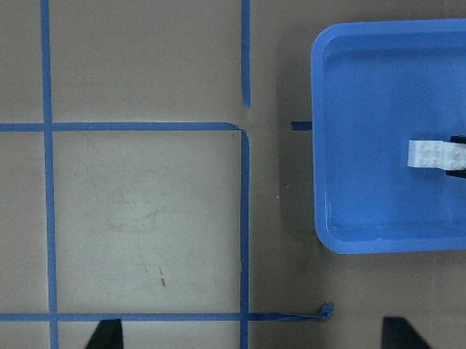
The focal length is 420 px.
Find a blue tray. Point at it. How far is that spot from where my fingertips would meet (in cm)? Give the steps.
Where the fingertips would meet: pixel (254, 322), depth ≈ 16.0 cm
Blue tray: pixel (395, 82), depth ≈ 51.4 cm
Ahead = object depth - fingertip depth = 51.4 - 16.0 = 35.4 cm
Right of the fingertips ≈ 19.8 cm
Down from the fingertips ≈ -16.4 cm
Straight-line distance = sqrt(ahead^2 + right^2 + down^2) = sqrt(35.4^2 + 19.8^2 + (-16.4)^2) = 43.8 cm
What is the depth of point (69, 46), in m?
0.513
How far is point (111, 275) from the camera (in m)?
0.534
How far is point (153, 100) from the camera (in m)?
0.518
